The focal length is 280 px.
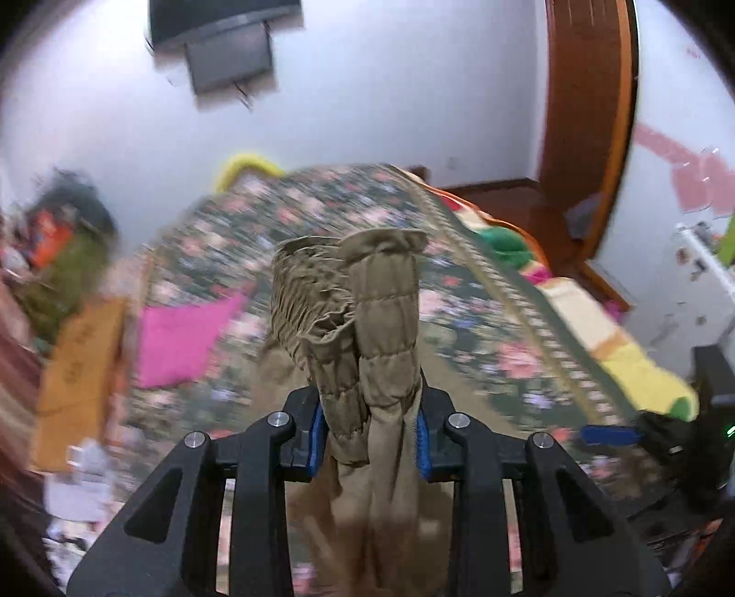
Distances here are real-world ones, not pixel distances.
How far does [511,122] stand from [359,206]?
6.030 ft

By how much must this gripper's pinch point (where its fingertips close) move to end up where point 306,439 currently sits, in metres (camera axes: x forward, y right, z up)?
(-0.058, -0.018, -0.007)

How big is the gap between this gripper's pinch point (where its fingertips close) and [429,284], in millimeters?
328

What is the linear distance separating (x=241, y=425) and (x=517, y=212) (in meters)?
2.016

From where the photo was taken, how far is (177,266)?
1.836 ft

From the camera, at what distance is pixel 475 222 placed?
21.23 inches

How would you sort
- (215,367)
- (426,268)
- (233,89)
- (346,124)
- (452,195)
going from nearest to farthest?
(215,367), (426,268), (452,195), (233,89), (346,124)

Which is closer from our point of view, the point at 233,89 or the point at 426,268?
the point at 426,268

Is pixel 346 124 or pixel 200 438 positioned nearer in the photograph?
pixel 200 438

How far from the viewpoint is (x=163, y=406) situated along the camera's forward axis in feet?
1.083

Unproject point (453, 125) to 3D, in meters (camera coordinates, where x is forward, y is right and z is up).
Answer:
(1.530, 0.547, 1.106)

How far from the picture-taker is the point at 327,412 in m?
0.082

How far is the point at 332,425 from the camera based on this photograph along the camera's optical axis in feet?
0.274

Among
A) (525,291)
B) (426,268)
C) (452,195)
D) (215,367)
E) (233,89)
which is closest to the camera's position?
(215,367)

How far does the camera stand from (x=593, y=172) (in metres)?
1.358

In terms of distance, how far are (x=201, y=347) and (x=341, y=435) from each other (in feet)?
1.478

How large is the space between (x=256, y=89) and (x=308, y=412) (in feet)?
4.970

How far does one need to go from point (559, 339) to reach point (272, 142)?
148.3 centimetres

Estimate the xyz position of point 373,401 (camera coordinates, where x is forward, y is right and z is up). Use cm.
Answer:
(8.3, 0.1, -3.2)

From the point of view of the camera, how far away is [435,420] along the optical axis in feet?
0.256

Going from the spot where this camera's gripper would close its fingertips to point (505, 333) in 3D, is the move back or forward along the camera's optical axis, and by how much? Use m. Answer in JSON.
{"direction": "forward", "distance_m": 0.205}

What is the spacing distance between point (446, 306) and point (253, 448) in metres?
0.370

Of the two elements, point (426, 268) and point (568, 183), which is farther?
point (568, 183)

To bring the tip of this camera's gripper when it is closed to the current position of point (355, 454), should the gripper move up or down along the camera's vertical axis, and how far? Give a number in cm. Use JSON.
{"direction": "down", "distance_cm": 2.2}

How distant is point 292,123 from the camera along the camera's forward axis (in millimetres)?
1228

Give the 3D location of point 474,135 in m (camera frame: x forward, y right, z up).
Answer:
(1.624, 0.729, 1.109)

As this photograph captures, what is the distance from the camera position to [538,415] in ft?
0.782
